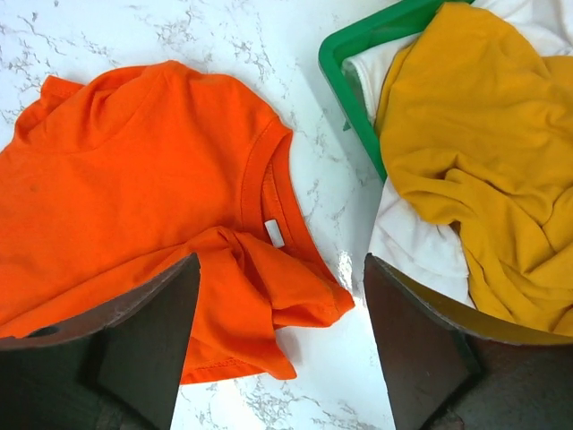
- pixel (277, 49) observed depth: 342 mm
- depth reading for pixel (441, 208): 230 mm
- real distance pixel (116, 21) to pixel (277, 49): 170 mm
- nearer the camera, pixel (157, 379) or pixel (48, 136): pixel (157, 379)
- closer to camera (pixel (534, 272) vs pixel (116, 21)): pixel (534, 272)
